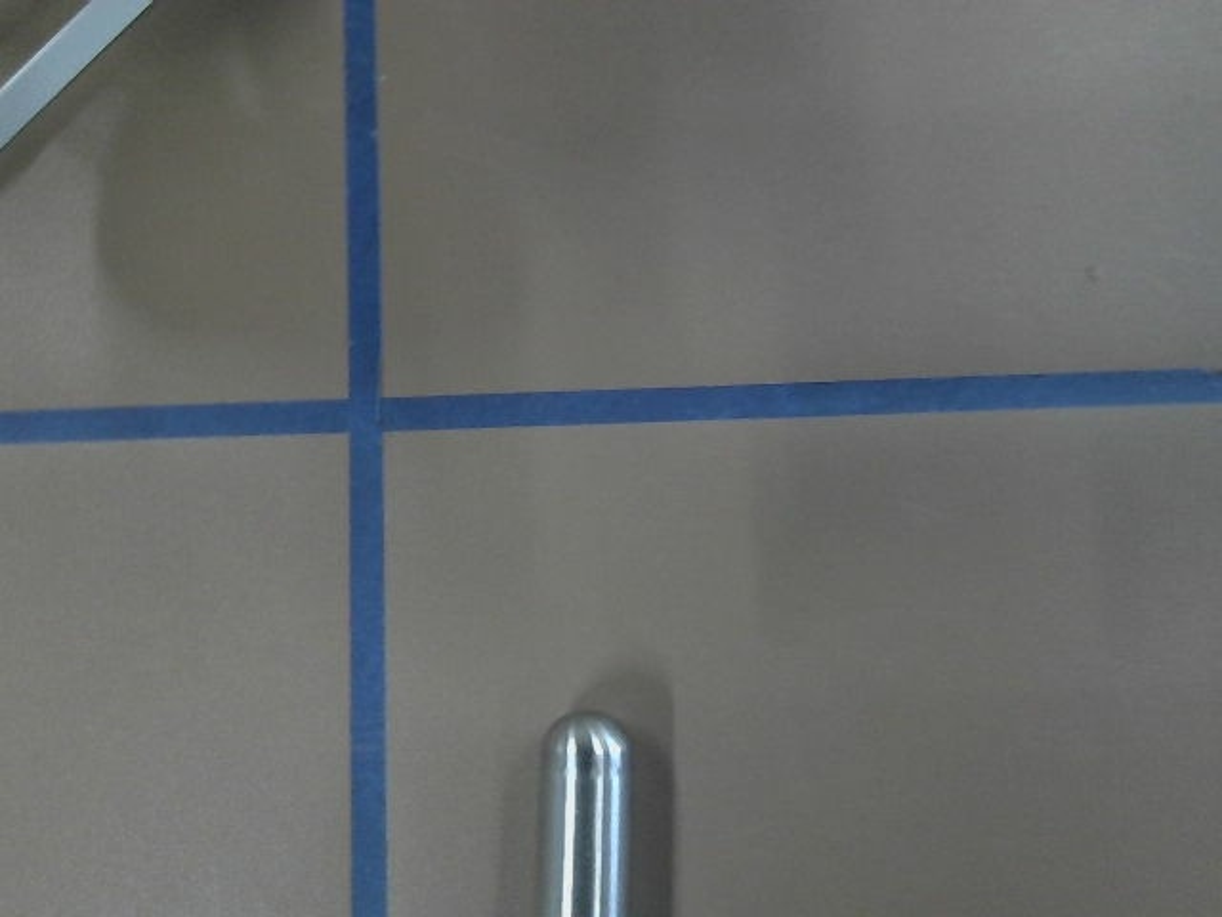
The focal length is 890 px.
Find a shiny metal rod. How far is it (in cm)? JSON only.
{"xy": [587, 763], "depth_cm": 22.3}
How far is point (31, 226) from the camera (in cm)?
26.3
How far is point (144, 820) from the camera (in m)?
0.245
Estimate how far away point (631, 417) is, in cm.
24.9
